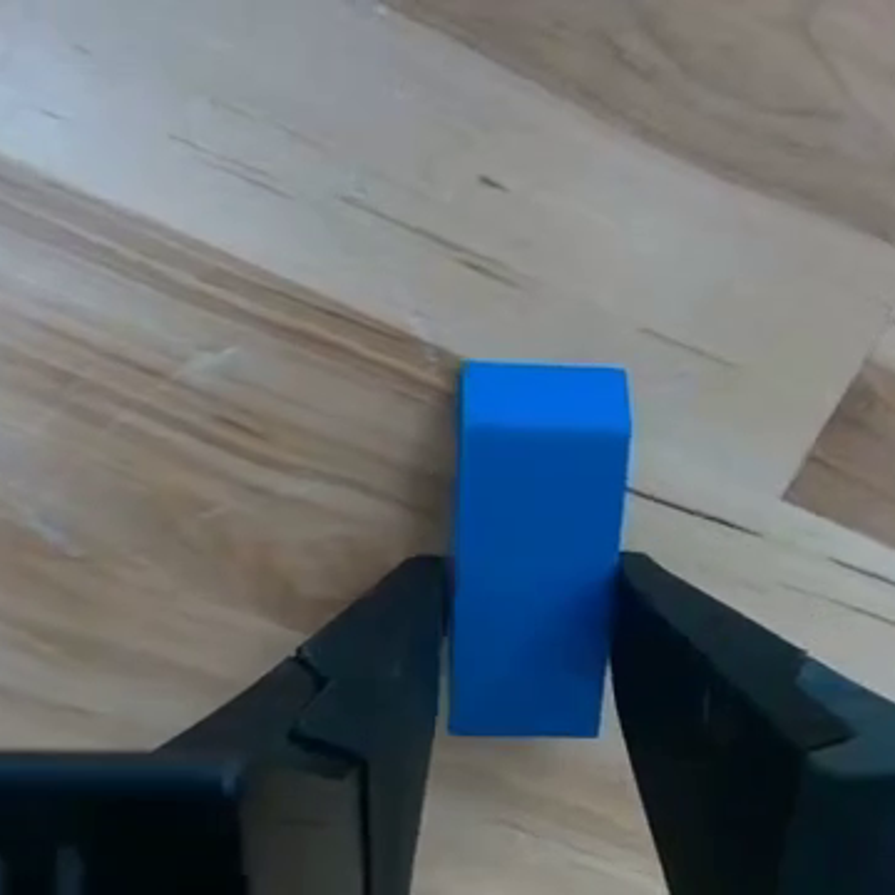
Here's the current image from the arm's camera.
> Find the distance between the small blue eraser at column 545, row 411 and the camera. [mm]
Its depth is about 90 millimetres.
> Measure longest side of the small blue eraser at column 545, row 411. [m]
Maybe 0.047 metres.
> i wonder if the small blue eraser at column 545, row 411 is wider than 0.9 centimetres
yep
